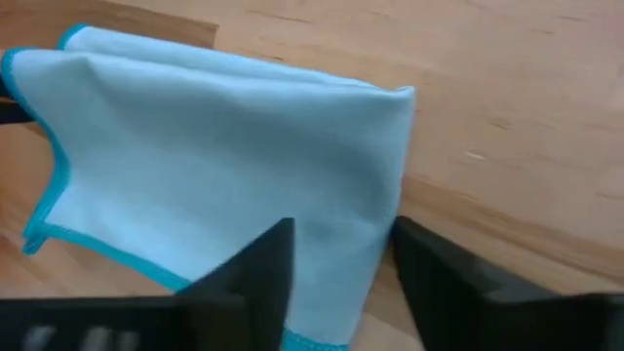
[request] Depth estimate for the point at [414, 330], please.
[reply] About 10.6 centimeters.
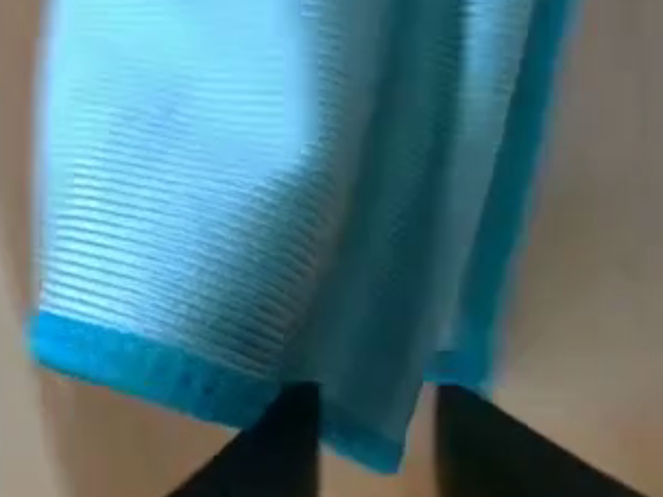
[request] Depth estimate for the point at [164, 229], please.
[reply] About 9.3 centimeters.
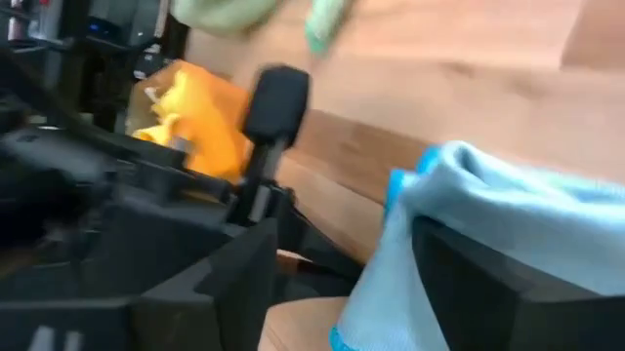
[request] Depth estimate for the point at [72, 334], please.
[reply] About 3.6 centimeters.
